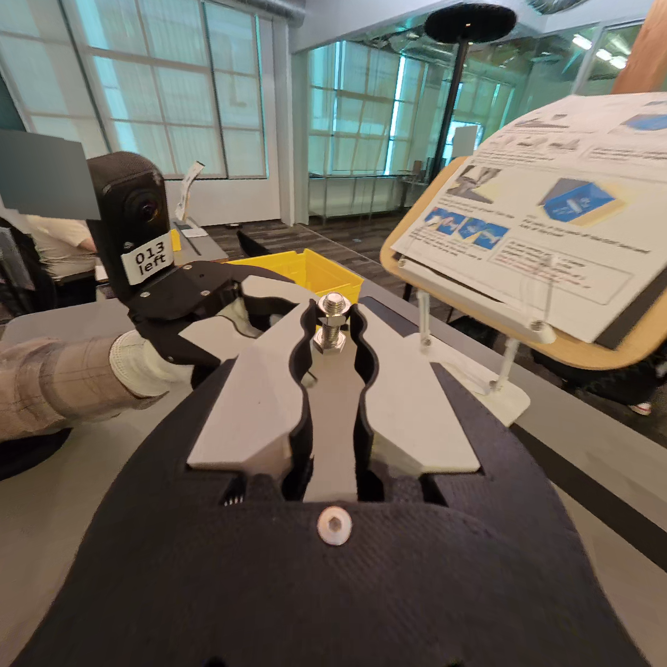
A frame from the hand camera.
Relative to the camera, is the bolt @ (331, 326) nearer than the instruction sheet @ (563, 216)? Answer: yes
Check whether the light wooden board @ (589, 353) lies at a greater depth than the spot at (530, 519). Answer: yes
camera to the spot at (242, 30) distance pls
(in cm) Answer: 395.8 cm
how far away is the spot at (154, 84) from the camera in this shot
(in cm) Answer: 376.4 cm
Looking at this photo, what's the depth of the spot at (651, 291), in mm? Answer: 259 mm
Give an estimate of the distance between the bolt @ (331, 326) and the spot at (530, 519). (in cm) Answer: 10.8 cm
